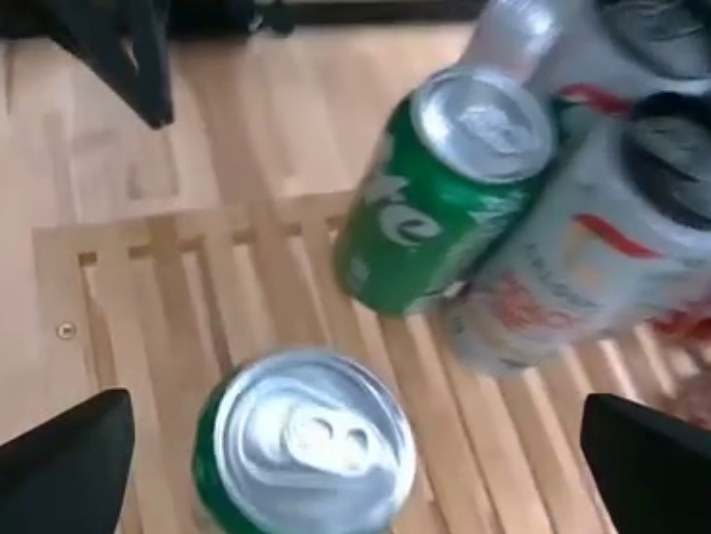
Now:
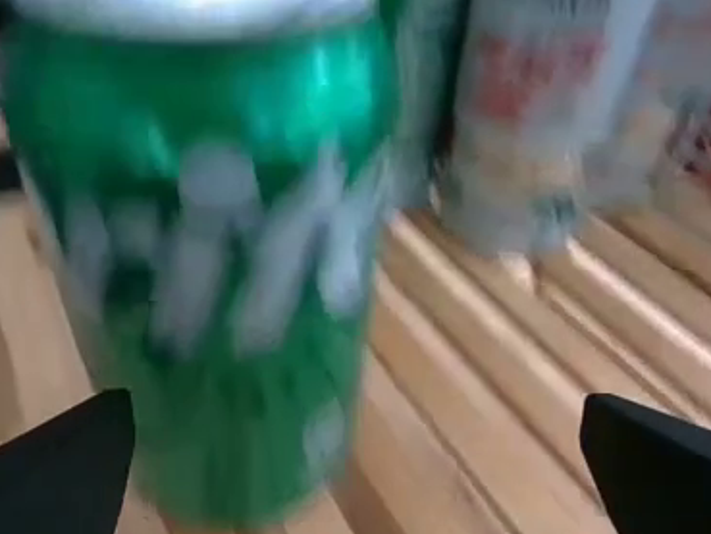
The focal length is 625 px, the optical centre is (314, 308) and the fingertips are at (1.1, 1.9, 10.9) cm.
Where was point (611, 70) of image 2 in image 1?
[582, 330]
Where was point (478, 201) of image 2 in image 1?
[469, 343]
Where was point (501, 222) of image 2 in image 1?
[480, 358]
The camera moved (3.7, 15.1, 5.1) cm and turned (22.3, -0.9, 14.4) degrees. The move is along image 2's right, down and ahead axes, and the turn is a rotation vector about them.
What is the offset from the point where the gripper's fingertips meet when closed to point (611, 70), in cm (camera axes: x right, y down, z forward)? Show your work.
Same point in image 1: (582, 330)
Lens distortion: small
With the camera's turn undone = (582, 330) rotated by (-22.3, 0.9, -14.4) degrees = (643, 510)
Shift in y = 510 - 70 = 440 px
Pixels from centre = 510 - 308 = 202 px
Depth = (focal length * move down - pixels from centre * move ahead) / shift = (625 * 15.1 - 202 * 5.1) / 440 = (9437.5 - 1030.2) / 440 = 8407.3 / 440 = 19.1 cm
Right of the camera = (x - centre x) * depth / focal length = (611 - 314) * 19.1 / 625 = 9.1 cm
Down from the camera = (y - centre y) * depth / focal length = (70 - 308) * 19.1 / 625 = -7.3 cm
From the fingertips = (right, down, depth) - fingertips = (9.1, -7.3, 19.1) - (1.1, 1.9, 10.9) = (8.0, -9.2, 8.2) cm
Between the fingers? no
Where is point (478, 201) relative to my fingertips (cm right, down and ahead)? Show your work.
Same point in image 1: (469, 343)
Lens distortion: small
With the camera's turn undone = (469, 343) rotated by (-22.3, 0.9, -14.4) degrees = (531, 556)
Shift in y = 556 - 201 = 355 px
Pixels from centre = 556 - 308 = 248 px
Depth = (focal length * move down - pixels from centre * move ahead) / shift = (625 * 15.1 - 248 * 5.1) / 355 = (9437.5 - 1264.8) / 355 = 8172.7 / 355 = 23.0 cm
Right of the camera = (x - centre x) * depth / focal length = (478 - 314) * 23.0 / 625 = 6.0 cm
Down from the camera = (y - centre y) * depth / focal length = (201 - 308) * 23.0 / 625 = -3.9 cm
From the fingertips = (right, down, depth) - fingertips = (6.0, -3.9, 23.0) - (1.1, 1.9, 10.9) = (4.9, -5.8, 12.1) cm
Between the fingers? no
